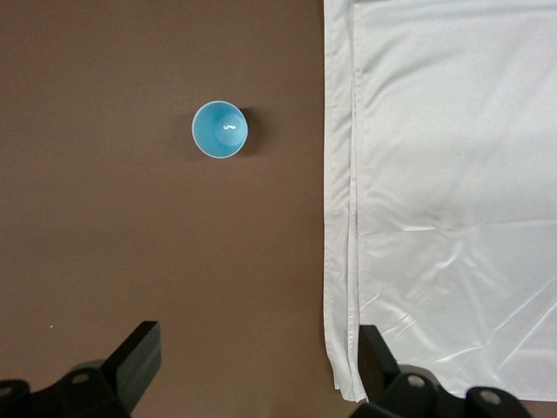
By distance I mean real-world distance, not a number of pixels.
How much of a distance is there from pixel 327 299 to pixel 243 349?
0.621 ft

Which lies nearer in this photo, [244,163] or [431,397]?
[431,397]

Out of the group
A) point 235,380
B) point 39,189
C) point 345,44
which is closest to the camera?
point 345,44

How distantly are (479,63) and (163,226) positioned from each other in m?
0.565

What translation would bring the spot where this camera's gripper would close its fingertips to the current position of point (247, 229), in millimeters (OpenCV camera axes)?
(-47, -34, 414)

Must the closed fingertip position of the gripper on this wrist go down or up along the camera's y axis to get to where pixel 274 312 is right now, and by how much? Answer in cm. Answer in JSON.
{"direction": "down", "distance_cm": 11.8}

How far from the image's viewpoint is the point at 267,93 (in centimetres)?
52.6

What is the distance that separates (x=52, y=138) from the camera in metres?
0.557

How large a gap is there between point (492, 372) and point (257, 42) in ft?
2.329

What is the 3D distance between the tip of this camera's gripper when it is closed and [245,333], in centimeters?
49.2

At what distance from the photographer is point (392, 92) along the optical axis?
1.690 ft

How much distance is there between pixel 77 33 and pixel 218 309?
1.661ft

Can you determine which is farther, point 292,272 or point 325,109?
point 292,272

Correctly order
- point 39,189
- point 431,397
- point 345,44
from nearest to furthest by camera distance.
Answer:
point 431,397 → point 345,44 → point 39,189

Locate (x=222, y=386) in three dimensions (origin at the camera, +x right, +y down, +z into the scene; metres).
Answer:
(-0.115, 0.339, 0.655)

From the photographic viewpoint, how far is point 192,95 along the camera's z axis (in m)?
0.532

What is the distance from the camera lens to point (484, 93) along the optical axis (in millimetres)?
509

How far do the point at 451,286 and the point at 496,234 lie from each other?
4.48 inches

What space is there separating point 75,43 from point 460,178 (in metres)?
0.645

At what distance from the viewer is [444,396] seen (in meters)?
0.104

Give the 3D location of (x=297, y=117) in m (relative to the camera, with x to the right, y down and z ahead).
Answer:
(0.025, -0.151, 0.532)

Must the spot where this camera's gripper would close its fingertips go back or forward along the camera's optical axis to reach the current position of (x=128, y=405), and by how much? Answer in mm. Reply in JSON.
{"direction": "back", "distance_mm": 37}

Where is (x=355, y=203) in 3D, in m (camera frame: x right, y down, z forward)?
(0.122, -0.016, 0.556)

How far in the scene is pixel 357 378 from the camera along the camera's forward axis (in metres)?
0.628

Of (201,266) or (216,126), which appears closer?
(216,126)

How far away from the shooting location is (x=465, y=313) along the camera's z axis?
1.951 ft

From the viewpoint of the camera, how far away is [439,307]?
594 millimetres
